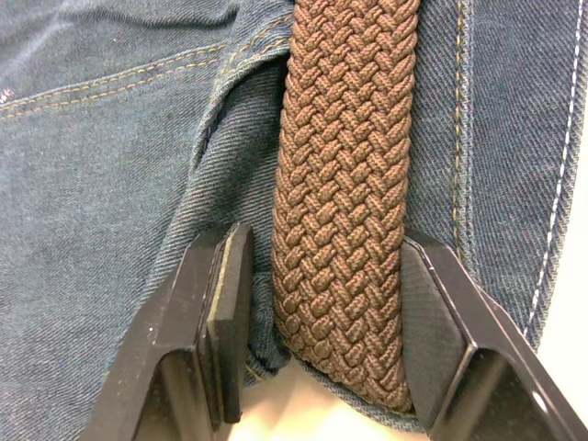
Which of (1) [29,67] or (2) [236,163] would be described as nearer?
(2) [236,163]

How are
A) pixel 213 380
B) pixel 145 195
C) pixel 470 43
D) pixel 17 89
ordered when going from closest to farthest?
pixel 213 380
pixel 470 43
pixel 145 195
pixel 17 89

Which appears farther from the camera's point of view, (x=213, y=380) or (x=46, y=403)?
(x=46, y=403)

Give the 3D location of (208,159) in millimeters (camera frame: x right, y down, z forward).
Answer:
(-22, -17, 95)

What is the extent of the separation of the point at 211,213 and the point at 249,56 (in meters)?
0.04

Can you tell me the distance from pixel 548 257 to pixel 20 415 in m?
0.14

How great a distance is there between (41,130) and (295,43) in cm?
11.0

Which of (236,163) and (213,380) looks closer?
(213,380)

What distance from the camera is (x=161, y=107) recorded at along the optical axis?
121 mm

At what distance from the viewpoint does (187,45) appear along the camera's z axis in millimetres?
126

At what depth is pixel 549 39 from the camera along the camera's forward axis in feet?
0.30

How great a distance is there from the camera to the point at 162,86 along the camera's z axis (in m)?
0.12

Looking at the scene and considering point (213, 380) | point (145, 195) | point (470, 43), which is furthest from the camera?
point (145, 195)

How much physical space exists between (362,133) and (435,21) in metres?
0.03

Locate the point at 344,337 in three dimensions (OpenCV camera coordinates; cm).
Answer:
(1.2, 2.6, 8.2)

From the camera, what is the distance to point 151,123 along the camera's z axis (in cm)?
12.0

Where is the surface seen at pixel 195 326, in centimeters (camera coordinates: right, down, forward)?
(-1.6, 1.8, 6.1)

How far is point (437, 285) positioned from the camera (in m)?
0.07

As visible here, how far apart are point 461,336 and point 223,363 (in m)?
0.04

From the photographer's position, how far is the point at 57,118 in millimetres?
139

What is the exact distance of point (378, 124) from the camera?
8.6 centimetres

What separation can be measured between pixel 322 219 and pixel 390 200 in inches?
0.64

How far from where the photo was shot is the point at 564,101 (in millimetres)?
87
